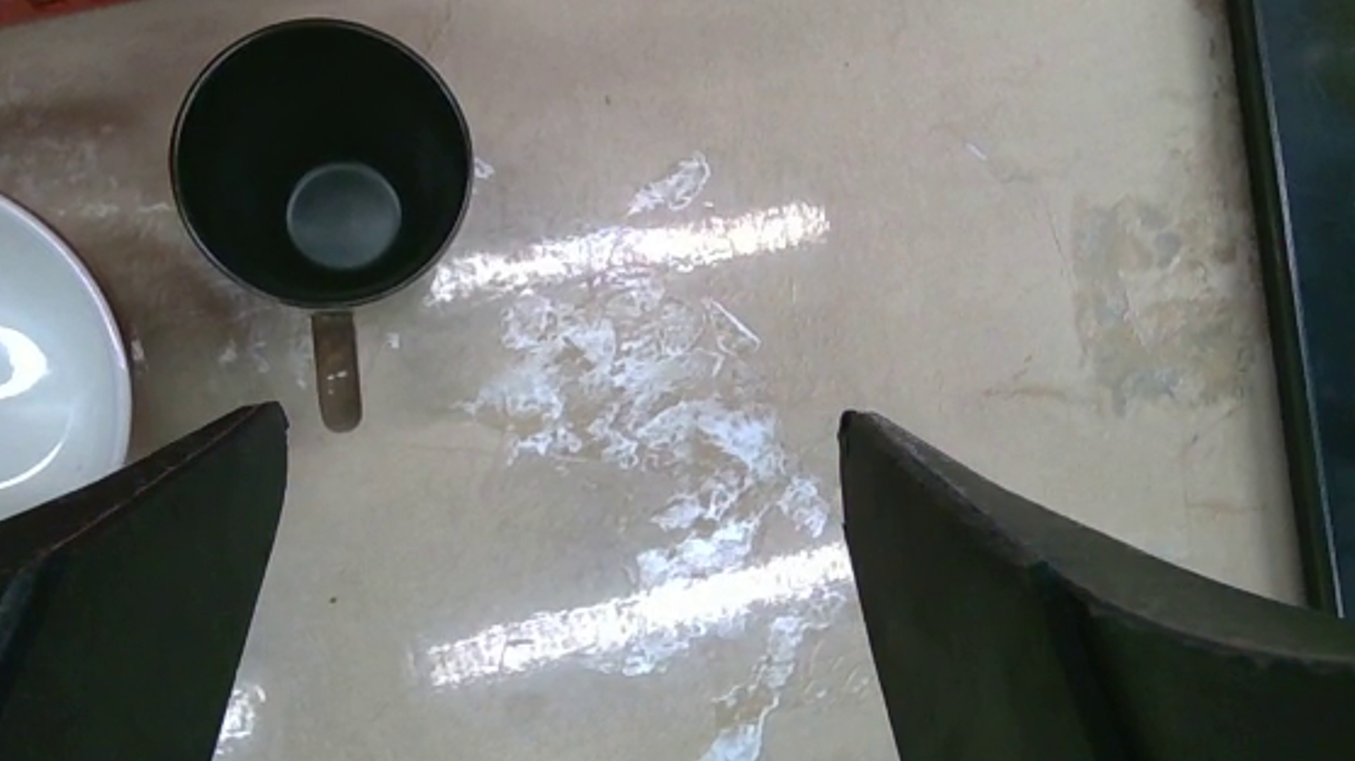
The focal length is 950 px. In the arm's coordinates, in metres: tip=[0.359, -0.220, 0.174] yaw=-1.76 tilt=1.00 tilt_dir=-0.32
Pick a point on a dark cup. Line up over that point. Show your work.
Dark cup: pixel (322, 144)
Where the gripper would land: (479, 420)
Error right in the picture ≈ -0.049 m
Error up in the picture ≈ 0.081 m
Picture right, in the arm's axes = (cos(yaw), sin(yaw)) = (cos(-1.76), sin(-1.76)) = (-0.188, -0.982)
Picture up, in the arm's axes = (-sin(yaw), cos(yaw)) = (0.982, -0.188)
Move = error right × picture right + error up × picture up = -0.049 × (-0.188, -0.982) + 0.081 × (0.982, -0.188) = (0.089, 0.033) m
Goal = tip + move = (0.359, -0.220) + (0.089, 0.033) = (0.448, -0.187) m
Distance to move = √(0.089² + 0.033²) = 0.095 m
Lined up before the move (within 0.02 m)? 0.095 ≥ 0.02, so no
